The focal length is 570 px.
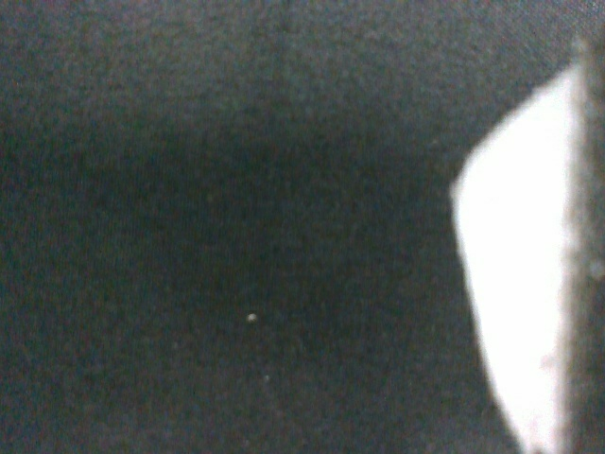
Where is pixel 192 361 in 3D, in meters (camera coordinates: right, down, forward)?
(-0.018, 0.022, 0.095)

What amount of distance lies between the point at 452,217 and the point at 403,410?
0.107 feet

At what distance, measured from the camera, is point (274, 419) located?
95mm

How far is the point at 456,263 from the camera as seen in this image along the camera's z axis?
0.094m

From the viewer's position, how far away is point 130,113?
0.095 m

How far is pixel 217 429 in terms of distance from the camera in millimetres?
95

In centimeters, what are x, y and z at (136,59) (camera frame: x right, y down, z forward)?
(-2.7, -2.8, 9.5)

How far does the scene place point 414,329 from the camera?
95mm

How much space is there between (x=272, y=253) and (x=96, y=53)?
44mm

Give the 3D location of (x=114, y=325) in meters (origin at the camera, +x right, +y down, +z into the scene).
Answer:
(-0.031, 0.016, 0.095)

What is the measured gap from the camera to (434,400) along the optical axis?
9.5 centimetres

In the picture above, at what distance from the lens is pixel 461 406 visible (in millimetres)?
94

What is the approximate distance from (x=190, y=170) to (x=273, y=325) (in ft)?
0.095

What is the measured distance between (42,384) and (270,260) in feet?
0.140

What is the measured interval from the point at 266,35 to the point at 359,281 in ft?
0.142

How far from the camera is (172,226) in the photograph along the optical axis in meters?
0.095

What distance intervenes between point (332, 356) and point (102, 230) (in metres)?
0.043

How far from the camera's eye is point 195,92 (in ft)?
0.310
